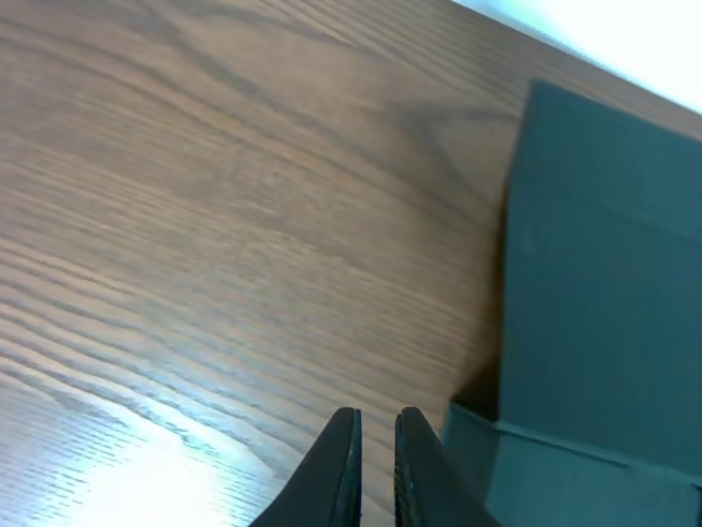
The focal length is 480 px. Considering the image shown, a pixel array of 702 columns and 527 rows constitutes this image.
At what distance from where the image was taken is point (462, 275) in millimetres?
324

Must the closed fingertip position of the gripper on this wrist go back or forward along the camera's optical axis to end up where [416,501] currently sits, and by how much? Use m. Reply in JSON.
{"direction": "back", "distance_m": 0.034}

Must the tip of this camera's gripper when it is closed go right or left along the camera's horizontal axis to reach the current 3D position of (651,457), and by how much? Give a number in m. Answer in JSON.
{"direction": "right", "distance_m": 0.154}

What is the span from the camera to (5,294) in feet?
0.97

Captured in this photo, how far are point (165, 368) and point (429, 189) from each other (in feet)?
0.68

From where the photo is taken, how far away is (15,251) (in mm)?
299

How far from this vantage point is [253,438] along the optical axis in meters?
0.30

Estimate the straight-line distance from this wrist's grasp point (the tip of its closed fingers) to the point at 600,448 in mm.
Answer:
196

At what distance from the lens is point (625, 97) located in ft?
1.15

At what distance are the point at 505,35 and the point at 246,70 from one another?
19.1cm

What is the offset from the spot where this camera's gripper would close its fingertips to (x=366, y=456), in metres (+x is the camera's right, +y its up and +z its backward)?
(0.006, -0.090, -0.209)

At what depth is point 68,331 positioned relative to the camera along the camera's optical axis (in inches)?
11.67

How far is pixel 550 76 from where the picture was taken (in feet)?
1.14

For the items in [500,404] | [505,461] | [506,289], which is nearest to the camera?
[500,404]

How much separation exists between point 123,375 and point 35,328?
59 mm

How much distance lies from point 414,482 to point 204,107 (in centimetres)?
30.7

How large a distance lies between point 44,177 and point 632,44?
0.41 m

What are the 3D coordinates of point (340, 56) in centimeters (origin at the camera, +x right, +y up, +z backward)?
(-0.7, 14.5, -33.3)

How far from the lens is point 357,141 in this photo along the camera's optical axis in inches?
12.89

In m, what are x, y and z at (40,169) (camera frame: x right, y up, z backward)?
(-0.194, 0.059, -0.306)

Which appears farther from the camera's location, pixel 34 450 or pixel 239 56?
pixel 239 56

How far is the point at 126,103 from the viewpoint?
31.5 cm

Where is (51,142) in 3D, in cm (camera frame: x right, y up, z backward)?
(-18.9, 7.6, -30.8)

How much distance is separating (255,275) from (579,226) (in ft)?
0.73

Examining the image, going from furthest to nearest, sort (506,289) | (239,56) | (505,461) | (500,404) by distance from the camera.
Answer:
(239,56)
(505,461)
(506,289)
(500,404)

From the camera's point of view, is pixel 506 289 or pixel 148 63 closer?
pixel 506 289

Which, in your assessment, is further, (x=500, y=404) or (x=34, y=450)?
(x=34, y=450)
